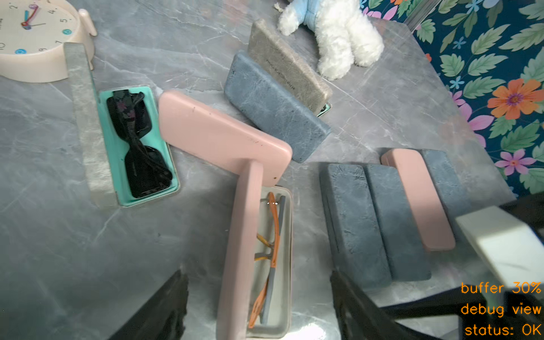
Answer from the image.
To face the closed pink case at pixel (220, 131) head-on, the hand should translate 50 millimetres left and 26 millimetres up.
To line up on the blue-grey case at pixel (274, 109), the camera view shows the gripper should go up.
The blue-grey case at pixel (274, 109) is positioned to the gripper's right.
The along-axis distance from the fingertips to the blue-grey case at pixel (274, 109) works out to 207 millimetres.
